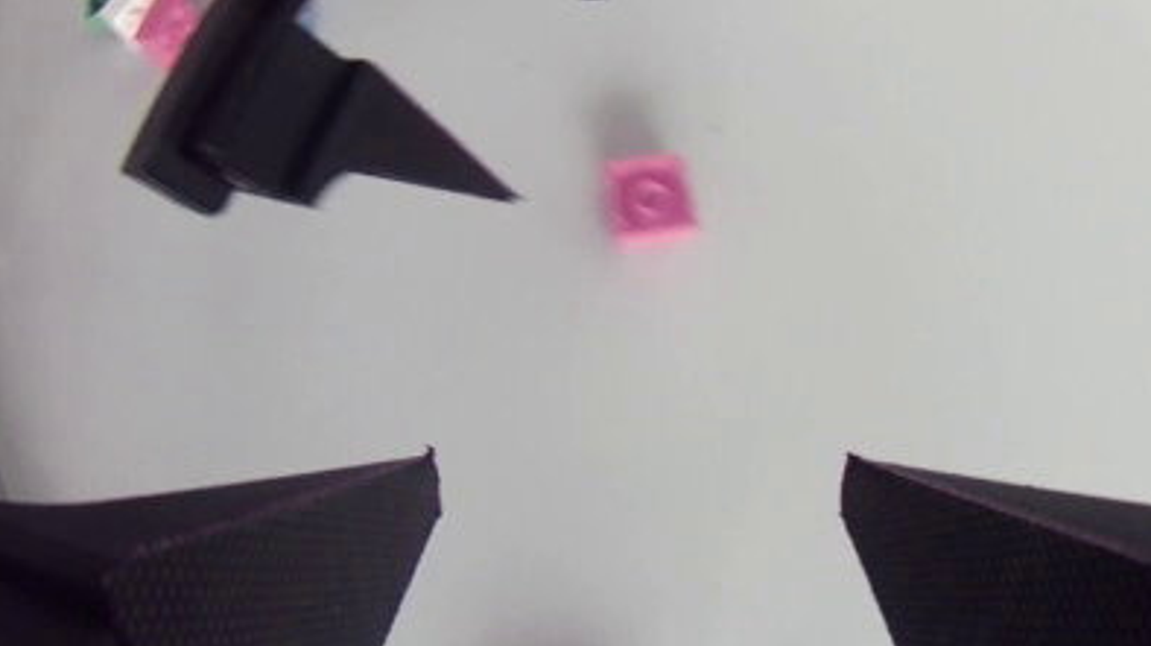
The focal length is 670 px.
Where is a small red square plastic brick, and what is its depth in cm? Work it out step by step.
Pixel: (647, 179)
Edges: (608, 205), (689, 193)
Span in the image = √((689 − 608)² + (205 − 193)²) = 82 px
Real span ≈ 3.2 cm
Distance from the camera = focal length × real span / span in the image = 670 × 3.2 / 82 = 26.1 cm
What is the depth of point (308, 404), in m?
0.24
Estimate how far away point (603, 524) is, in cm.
24.4
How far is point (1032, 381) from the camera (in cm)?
27.6
